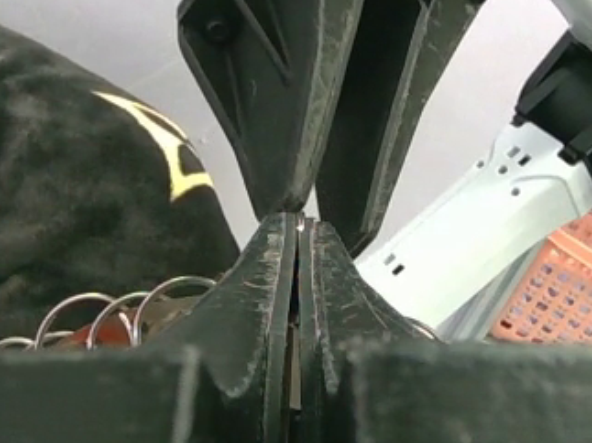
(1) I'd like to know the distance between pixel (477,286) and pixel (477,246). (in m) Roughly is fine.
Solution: ~0.03 m
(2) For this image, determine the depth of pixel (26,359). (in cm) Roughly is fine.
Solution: ~4 cm
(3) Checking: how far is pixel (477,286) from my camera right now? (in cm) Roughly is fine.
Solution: ~45 cm
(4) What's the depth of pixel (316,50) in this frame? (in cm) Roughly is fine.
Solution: ~17 cm
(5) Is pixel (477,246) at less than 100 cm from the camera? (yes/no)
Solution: yes
